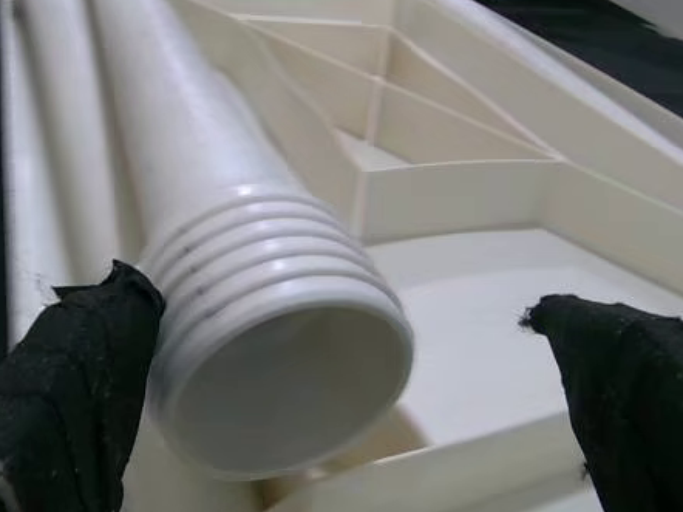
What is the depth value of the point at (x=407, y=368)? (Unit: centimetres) 10.8
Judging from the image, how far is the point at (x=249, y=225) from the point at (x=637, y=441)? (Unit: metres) 0.064
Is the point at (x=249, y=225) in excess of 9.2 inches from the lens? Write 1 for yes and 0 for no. 0
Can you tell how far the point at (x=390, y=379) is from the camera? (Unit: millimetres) 109
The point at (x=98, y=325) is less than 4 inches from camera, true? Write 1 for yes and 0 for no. 1
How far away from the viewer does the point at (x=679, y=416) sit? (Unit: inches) 2.9
